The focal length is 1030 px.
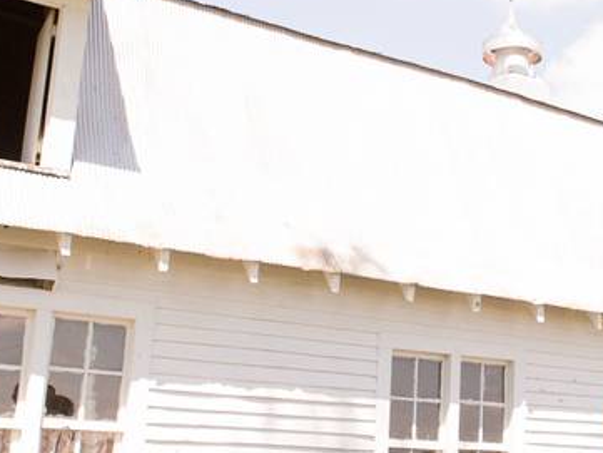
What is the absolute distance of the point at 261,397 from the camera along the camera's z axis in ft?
29.9

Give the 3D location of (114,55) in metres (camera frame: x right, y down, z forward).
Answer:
(-1.66, -1.55, 9.86)

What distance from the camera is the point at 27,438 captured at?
822cm

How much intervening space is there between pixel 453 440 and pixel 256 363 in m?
2.19

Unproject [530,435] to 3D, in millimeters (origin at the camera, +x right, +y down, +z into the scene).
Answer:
(2349, 2157, 10341)

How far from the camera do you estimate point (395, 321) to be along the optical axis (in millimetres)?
9856

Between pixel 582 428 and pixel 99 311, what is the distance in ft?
17.2

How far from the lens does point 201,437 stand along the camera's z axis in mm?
8783

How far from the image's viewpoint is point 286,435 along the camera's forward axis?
30.0 feet

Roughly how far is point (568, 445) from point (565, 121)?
13.9 ft

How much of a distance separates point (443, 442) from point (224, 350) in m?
2.42

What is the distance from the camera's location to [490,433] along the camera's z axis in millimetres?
10307

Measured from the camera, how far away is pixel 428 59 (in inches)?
486

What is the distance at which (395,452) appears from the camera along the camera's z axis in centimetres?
970

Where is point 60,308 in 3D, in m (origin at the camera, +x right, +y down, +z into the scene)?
(-1.84, 0.65, 8.50)

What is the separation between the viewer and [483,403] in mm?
10323
